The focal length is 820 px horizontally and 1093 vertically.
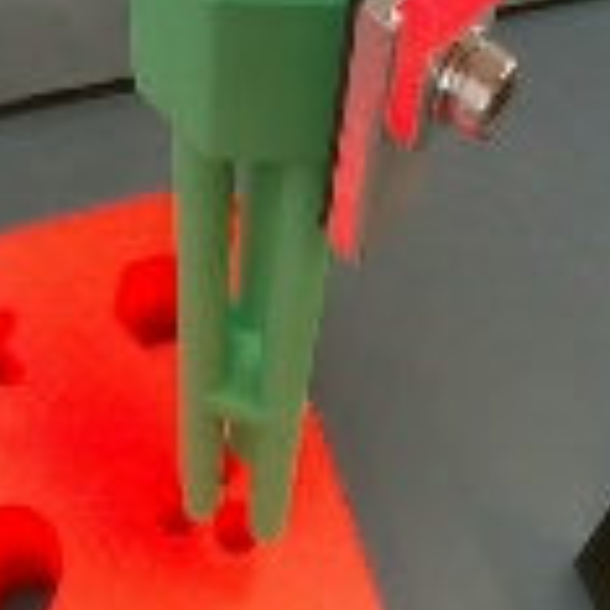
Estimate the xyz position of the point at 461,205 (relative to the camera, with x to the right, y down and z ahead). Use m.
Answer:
(0.079, -0.038, 0.425)

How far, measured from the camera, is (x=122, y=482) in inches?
10.73

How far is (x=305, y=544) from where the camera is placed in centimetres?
27.1

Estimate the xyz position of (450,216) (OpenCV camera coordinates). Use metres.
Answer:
(0.073, -0.034, 0.421)

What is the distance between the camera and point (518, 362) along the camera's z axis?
38.3cm

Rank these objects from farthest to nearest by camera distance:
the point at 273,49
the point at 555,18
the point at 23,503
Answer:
the point at 555,18 → the point at 23,503 → the point at 273,49

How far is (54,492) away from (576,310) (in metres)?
0.256

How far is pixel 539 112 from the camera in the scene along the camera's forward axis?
0.468 m

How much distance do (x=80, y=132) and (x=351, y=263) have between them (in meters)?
0.149

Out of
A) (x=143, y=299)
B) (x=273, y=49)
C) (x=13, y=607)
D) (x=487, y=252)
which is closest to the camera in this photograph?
(x=273, y=49)

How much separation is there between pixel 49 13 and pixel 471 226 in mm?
230

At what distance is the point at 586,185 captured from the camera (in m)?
0.444

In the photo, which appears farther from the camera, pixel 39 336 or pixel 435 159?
pixel 435 159

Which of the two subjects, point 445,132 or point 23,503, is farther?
point 445,132

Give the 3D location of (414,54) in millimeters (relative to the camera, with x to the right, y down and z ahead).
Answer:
(14, -25, 108)

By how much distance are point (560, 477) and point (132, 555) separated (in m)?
0.190

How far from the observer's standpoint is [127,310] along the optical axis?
1.073ft

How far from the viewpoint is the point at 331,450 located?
348mm

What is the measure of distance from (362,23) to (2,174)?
0.328m

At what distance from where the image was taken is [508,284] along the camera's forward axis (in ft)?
1.328

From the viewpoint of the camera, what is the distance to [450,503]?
0.344 meters

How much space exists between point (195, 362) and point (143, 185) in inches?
9.25

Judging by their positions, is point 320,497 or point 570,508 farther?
point 570,508
